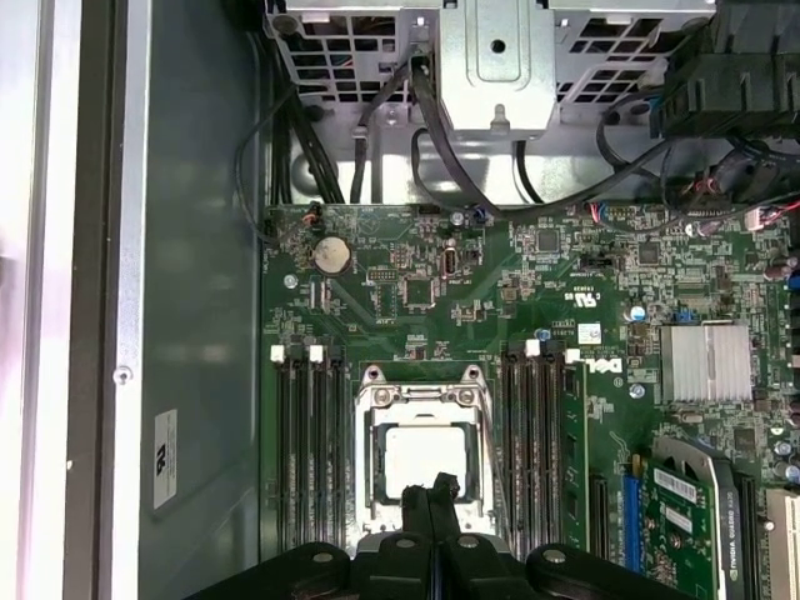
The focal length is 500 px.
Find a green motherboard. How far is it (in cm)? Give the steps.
Position in the image: (606, 343)
Opposite edges: (263, 388), (784, 412)
Size in the image = √((784 - 263)² + (412 - 388)²) = 522 px
Actual size ≈ 29.7 cm
Distance = focal length · actual size / size in the image = 500 · 29.7 / 522 = 28.4 cm
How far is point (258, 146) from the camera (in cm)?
27.8
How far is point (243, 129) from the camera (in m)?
0.253
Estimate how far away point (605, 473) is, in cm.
27.9
